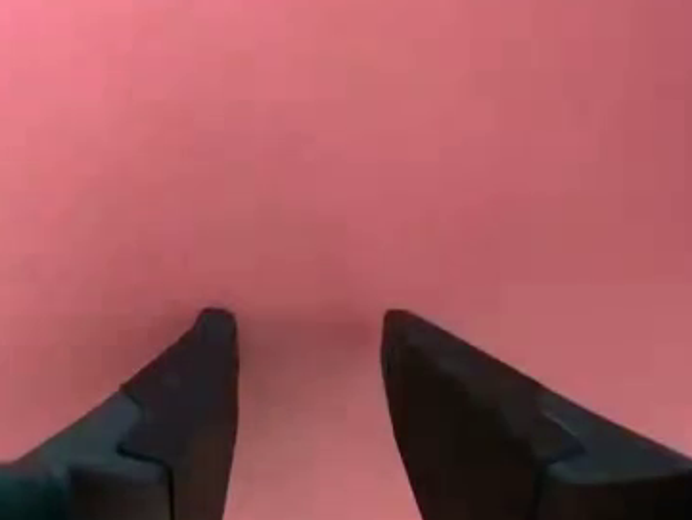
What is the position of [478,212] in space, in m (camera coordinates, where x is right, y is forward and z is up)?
(0.024, 0.119, 0.009)

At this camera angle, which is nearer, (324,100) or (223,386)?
(223,386)

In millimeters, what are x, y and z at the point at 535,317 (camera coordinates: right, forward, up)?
(36, 126, -11)

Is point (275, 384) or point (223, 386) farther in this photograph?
point (275, 384)

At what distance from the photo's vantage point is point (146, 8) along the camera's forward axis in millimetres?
93

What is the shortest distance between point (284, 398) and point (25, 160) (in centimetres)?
5.9

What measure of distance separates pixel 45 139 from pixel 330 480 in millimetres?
77

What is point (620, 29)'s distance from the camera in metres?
0.124

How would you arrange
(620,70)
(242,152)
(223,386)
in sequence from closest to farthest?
(223,386)
(242,152)
(620,70)

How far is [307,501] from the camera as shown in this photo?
11.4 cm

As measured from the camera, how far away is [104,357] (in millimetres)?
98

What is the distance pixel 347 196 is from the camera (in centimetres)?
10.9

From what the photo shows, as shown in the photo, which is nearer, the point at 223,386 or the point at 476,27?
the point at 223,386

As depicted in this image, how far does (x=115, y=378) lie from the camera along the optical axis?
9.9 centimetres

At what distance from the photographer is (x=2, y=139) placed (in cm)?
8.8

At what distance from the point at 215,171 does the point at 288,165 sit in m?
0.012

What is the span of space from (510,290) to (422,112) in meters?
0.038

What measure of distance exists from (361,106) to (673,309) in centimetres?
7.9

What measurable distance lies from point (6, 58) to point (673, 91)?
123 millimetres

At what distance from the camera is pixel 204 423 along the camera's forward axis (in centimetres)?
6.9

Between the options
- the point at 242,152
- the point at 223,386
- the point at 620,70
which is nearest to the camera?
the point at 223,386

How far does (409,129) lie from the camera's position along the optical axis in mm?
112

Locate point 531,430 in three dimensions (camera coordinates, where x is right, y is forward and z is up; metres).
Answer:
(0.019, 0.068, -0.018)
